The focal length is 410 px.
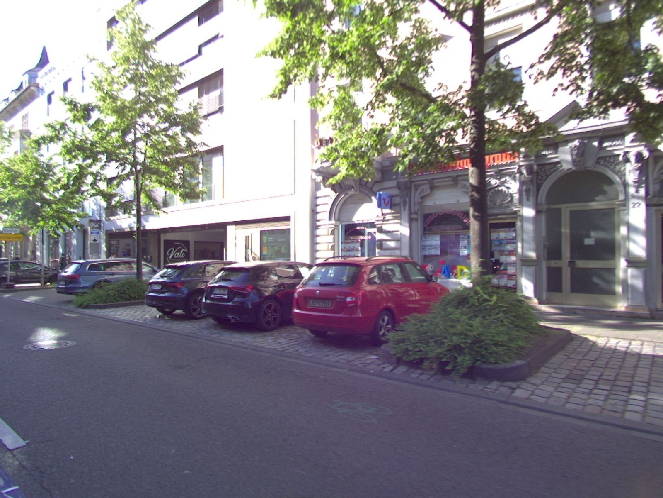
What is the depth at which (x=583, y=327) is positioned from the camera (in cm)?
875

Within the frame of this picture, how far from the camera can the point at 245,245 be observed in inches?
715

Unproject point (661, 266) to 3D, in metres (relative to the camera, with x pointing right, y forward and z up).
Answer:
(7.48, 9.91, -0.39)

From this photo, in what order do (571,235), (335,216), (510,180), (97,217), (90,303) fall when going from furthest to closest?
1. (97,217)
2. (335,216)
3. (90,303)
4. (510,180)
5. (571,235)

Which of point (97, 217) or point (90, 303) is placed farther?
point (97, 217)

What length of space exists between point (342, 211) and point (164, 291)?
7.38 m

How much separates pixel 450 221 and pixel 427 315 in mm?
11614

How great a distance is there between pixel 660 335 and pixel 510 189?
16.7 feet

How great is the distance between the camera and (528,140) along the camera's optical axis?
7504 mm

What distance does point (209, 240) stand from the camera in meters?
27.3

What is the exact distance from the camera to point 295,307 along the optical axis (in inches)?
289

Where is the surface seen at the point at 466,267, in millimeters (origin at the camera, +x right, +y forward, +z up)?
(4097, 12939, -558)

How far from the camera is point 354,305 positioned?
661 cm

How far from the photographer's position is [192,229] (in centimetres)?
2198

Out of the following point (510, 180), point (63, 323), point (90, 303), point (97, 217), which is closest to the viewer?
point (63, 323)

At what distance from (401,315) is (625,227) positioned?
6.41 m

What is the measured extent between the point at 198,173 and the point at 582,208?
12.0m

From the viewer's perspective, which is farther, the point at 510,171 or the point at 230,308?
the point at 510,171

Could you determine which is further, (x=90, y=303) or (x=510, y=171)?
(x=90, y=303)

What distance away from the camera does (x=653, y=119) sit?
20.6 ft

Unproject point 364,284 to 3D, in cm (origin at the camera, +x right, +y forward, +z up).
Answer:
(54, 685, -56)

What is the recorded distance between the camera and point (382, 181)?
13.9 meters

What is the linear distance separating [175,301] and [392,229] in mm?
7180
